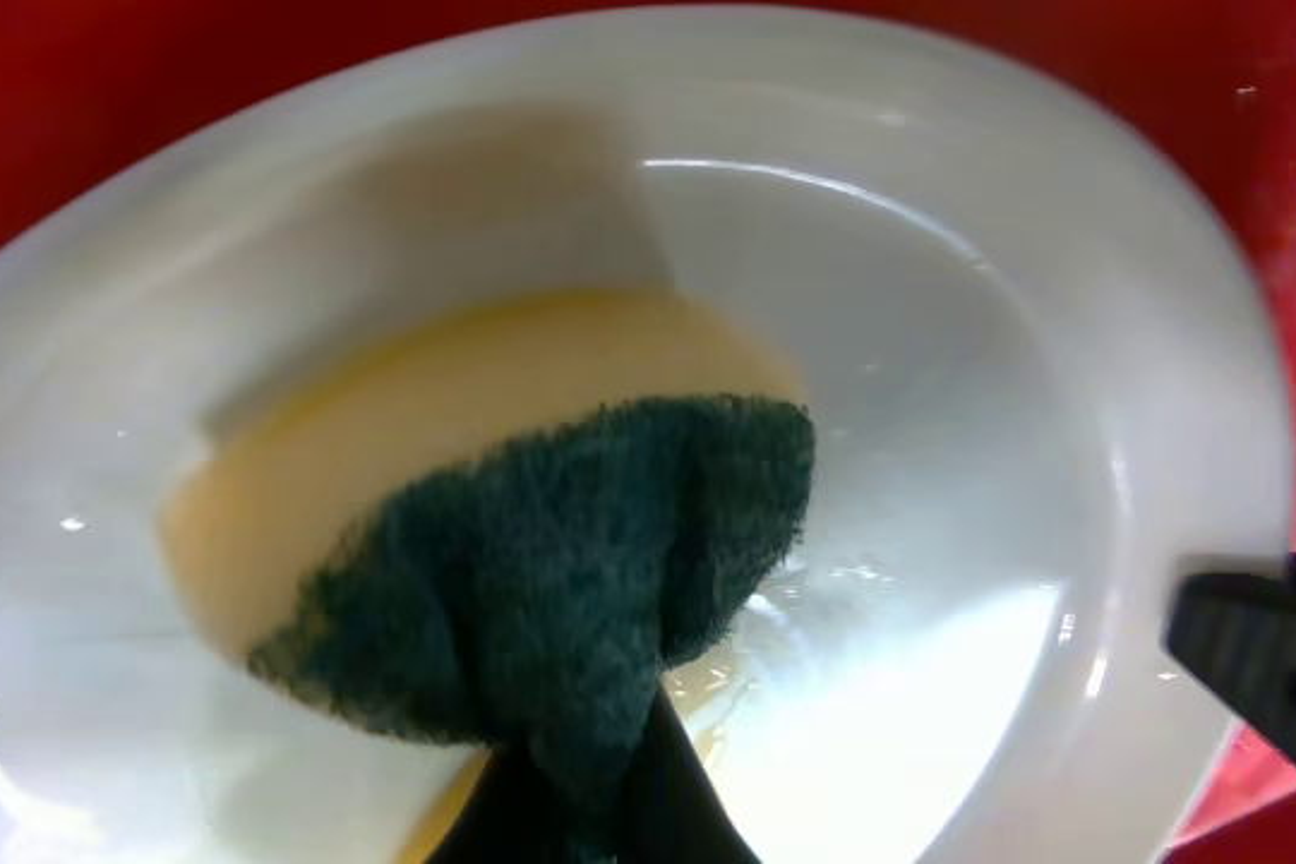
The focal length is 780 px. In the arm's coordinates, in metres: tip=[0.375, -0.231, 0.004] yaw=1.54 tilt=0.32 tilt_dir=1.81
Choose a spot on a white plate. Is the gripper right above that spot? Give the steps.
White plate: at (814, 166)
Going straight down, the gripper lands at: (577, 675)
Gap right in the image: about 0.025 m
Gap up in the image: about 0.063 m
Image right, in the arm's axes = (cos(yaw), sin(yaw)) = (cos(1.54), sin(1.54)) = (0.031, 1.000)
Image up, in the arm's axes = (-sin(yaw), cos(yaw)) = (-1.000, 0.031)
Move = gap right * image right + gap up * image up = 0.025 * (0.031, 1.000) + 0.063 * (-1.000, 0.031) = (-0.062, 0.027) m
New position = tip + move = (0.375, -0.231) + (-0.062, 0.027) = (0.313, -0.204) m
Distance to move = sqrt((-0.062)^2 + 0.027^2) = 0.068 m
Lined up (within 0.02 m)? 0.068 >= 0.02, so no
